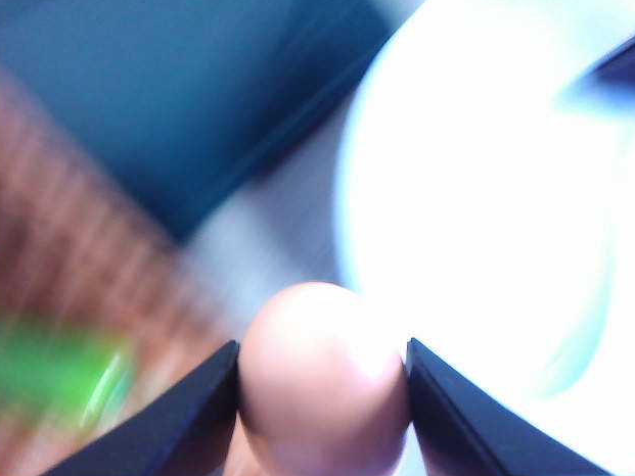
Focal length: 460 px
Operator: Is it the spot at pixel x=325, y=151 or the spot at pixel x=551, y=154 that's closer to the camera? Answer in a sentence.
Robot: Of the spot at pixel x=325, y=151 and the spot at pixel x=551, y=154, the one in front from the camera's view is the spot at pixel x=551, y=154.
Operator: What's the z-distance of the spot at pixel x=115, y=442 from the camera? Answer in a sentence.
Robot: From where the picture was taken, the spot at pixel x=115, y=442 is about 7.7 centimeters away.
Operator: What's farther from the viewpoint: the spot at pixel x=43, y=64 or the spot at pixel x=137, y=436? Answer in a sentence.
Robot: Between the spot at pixel x=43, y=64 and the spot at pixel x=137, y=436, the object deeper in the scene is the spot at pixel x=43, y=64.
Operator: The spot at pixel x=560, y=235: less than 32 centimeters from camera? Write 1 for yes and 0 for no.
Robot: 1
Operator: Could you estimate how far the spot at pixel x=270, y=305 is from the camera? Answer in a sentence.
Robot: In this image, the depth of the spot at pixel x=270, y=305 is roughly 11.5 centimeters.
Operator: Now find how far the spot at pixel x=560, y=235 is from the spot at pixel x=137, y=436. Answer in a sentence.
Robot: The estimated distance from the spot at pixel x=560, y=235 to the spot at pixel x=137, y=436 is 23.8 centimeters.
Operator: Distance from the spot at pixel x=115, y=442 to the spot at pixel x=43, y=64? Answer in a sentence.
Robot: A string stretched from the spot at pixel x=43, y=64 to the spot at pixel x=115, y=442 would measure 24.2 centimeters.
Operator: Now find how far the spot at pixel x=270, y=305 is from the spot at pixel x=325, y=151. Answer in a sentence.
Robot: A string stretched from the spot at pixel x=325, y=151 to the spot at pixel x=270, y=305 would measure 19.4 centimeters.
